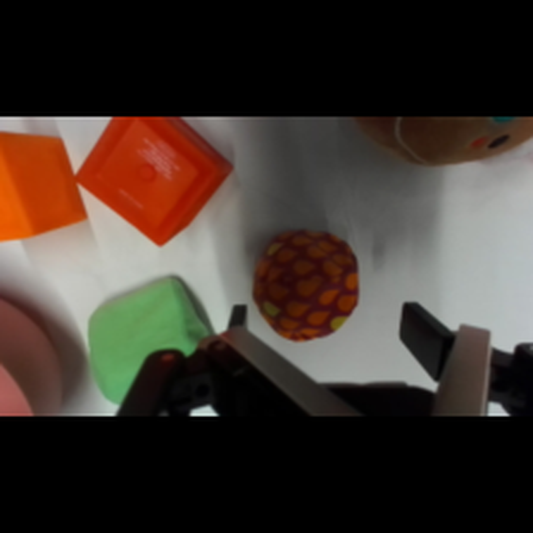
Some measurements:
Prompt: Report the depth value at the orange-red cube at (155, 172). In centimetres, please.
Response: 14.4 centimetres

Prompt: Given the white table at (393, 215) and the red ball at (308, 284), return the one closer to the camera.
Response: the red ball

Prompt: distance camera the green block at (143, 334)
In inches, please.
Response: 7.7 inches

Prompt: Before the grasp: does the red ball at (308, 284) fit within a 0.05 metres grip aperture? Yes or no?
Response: no

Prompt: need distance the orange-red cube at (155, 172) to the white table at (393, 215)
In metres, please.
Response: 0.152 metres

